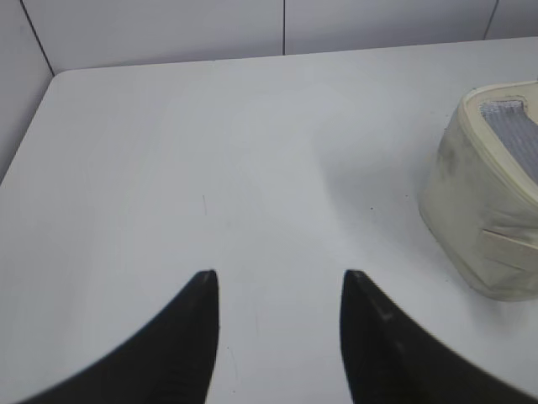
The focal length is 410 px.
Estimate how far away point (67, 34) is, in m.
0.669
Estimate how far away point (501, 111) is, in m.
0.372
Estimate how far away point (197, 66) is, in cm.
70.8
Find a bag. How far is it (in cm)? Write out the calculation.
Pixel: (480, 194)
Endpoints: (478, 87), (478, 290)
Size in the image = 290 - 87 = 203 px
True size ≈ 18.7 cm
Distance from the camera = focal length · true size / size in the image = 410 · 18.7 / 203 = 37.8 cm
